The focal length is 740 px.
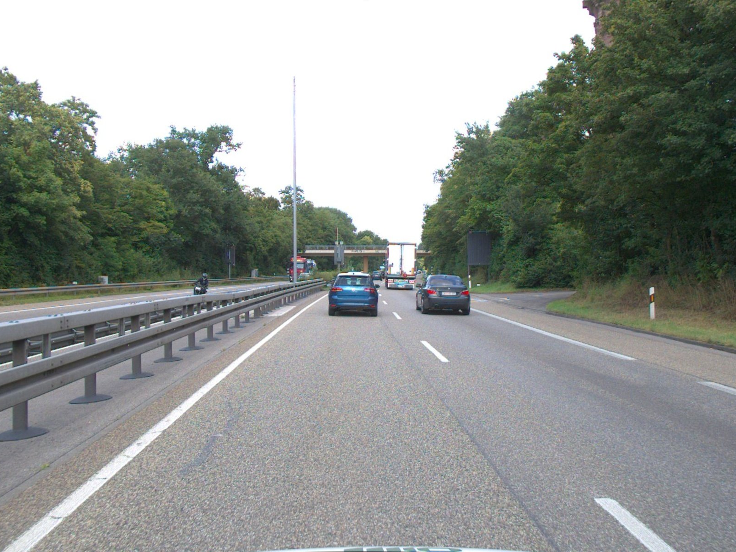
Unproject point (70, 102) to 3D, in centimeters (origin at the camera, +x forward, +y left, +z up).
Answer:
(5448, 2190, 1217)

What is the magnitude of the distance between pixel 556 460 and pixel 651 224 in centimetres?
2417

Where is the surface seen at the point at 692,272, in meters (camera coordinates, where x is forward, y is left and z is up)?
(25.92, -11.30, 0.13)

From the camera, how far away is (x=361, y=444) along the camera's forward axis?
21.9ft

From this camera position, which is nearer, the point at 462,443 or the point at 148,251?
the point at 462,443

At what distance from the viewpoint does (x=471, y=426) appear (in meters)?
7.57

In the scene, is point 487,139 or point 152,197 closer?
point 152,197

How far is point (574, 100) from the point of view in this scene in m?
25.9

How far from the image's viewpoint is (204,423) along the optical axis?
754 cm

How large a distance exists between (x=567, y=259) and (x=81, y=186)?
3302 centimetres

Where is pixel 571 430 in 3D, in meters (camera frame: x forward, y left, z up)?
(7.43, -2.03, -1.47)

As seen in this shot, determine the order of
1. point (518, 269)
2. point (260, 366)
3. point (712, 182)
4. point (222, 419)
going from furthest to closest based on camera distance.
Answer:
1. point (518, 269)
2. point (712, 182)
3. point (260, 366)
4. point (222, 419)

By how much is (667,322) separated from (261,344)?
12.1 meters

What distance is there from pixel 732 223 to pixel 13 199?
120ft

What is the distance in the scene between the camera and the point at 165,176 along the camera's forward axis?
76.0 metres

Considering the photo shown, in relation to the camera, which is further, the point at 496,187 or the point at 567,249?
the point at 496,187

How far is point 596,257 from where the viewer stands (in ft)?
117

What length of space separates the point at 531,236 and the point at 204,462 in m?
46.9

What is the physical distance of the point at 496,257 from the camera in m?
62.8

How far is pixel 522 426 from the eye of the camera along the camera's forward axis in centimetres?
763

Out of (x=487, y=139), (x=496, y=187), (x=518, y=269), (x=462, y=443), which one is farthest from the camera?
(x=487, y=139)

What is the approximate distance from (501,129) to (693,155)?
52.2 m

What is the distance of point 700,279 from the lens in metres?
24.6
